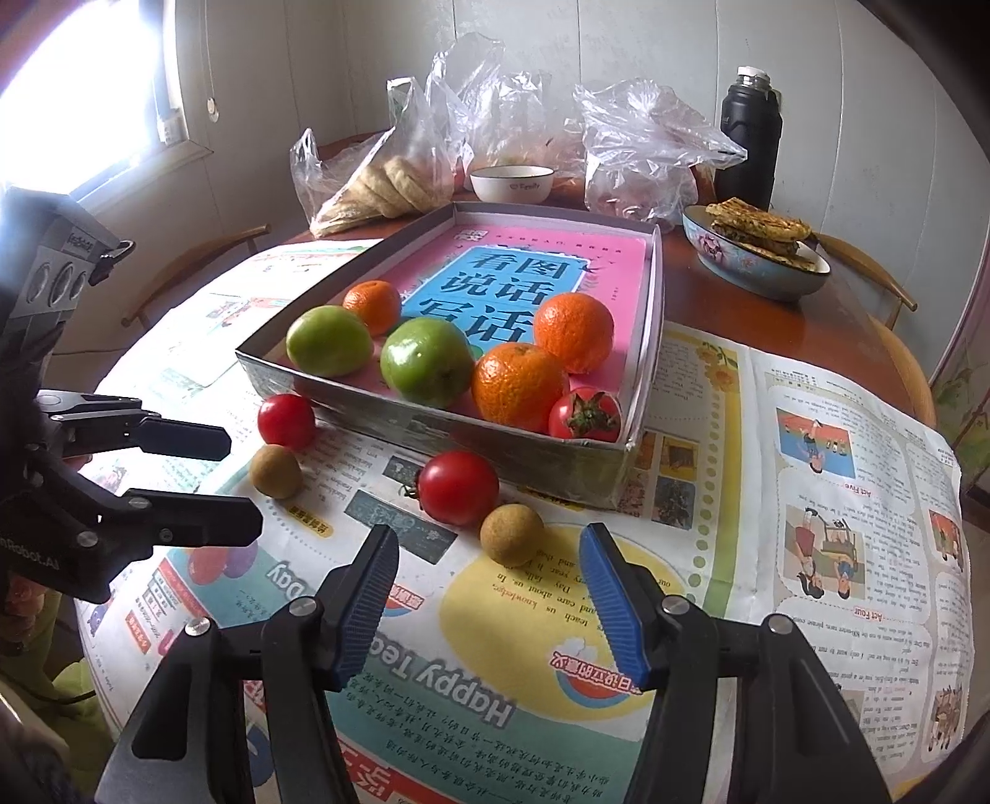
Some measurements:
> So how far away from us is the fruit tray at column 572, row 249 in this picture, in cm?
32.6 cm
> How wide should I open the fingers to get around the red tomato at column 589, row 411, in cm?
2.6 cm
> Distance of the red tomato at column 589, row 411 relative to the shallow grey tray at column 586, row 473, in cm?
2.3 cm
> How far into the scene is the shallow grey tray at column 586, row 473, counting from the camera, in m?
0.138 m
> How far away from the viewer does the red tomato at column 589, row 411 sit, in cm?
13.3 cm
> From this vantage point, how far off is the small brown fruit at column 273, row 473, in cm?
15.3 cm
